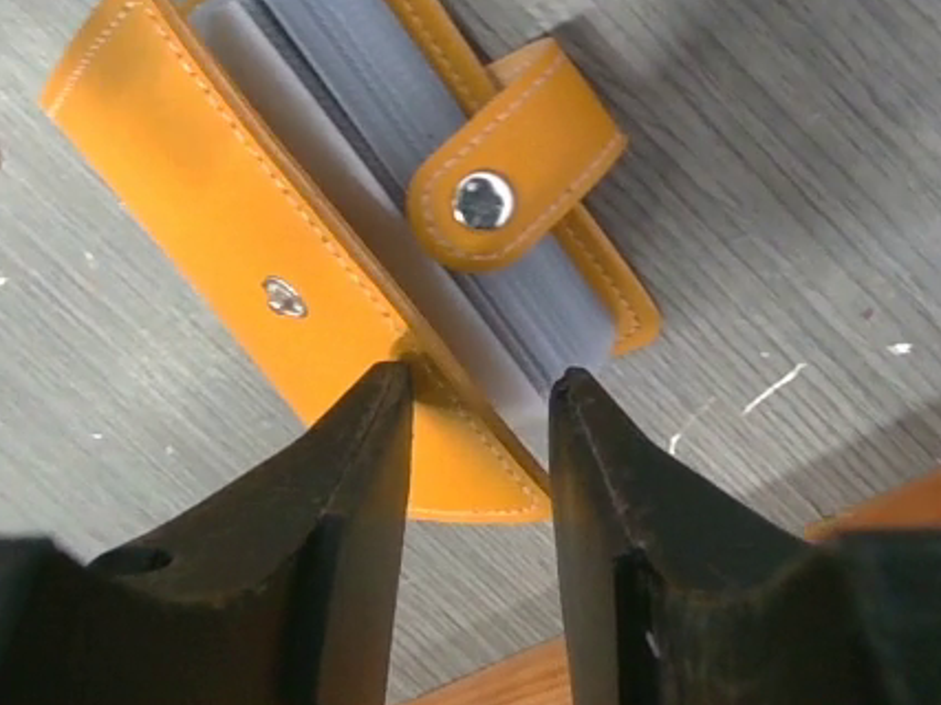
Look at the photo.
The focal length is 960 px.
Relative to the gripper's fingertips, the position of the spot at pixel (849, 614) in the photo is lower.
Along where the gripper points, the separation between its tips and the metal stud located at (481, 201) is 2 centimetres.
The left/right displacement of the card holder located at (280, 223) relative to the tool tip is 3 centimetres to the left.
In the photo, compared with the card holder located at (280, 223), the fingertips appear lower.
